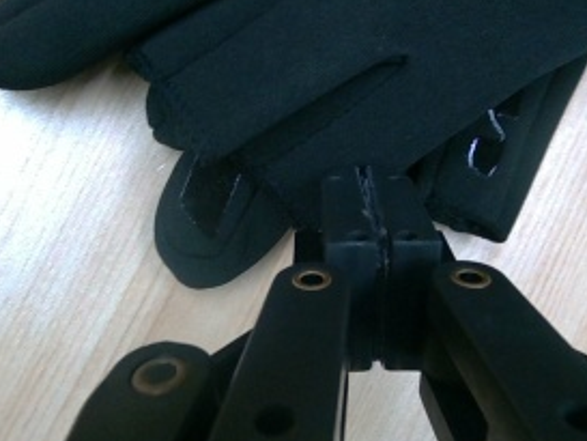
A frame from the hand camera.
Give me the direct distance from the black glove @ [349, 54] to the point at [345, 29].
Just about 0.3 inches.
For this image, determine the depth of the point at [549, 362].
2.2 inches, roughly.
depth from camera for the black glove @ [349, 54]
Its depth is about 4.2 inches.
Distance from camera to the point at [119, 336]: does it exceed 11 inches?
no
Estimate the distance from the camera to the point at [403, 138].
About 4.3 inches from the camera.
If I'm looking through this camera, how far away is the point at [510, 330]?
The point at [510, 330] sits about 2.4 inches away.
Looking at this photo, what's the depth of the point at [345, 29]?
Roughly 4.2 inches from the viewpoint.
